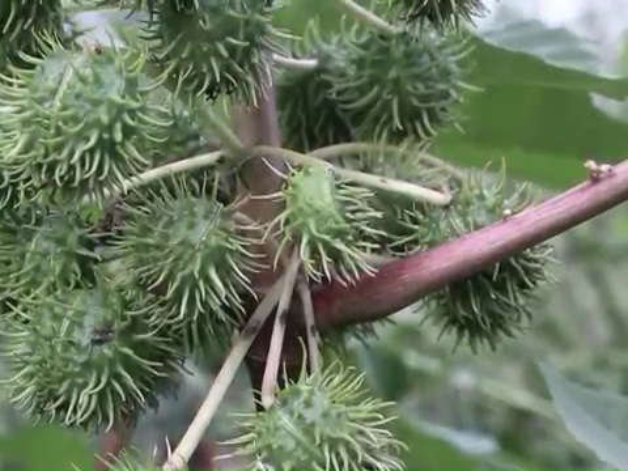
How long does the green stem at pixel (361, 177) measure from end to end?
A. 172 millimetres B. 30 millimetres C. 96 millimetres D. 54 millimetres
B
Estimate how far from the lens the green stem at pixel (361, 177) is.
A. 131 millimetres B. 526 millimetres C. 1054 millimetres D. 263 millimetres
D
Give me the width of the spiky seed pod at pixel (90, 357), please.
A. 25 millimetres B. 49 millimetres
A
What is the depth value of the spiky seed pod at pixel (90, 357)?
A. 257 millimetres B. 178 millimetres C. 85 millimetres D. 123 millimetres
A
